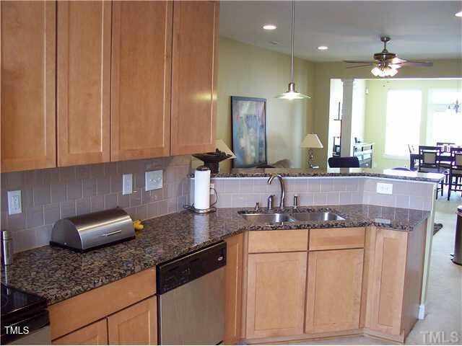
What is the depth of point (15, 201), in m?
2.193
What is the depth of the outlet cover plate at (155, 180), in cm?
305.5
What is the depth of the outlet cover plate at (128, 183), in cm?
285.2
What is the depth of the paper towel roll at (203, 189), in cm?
321.7
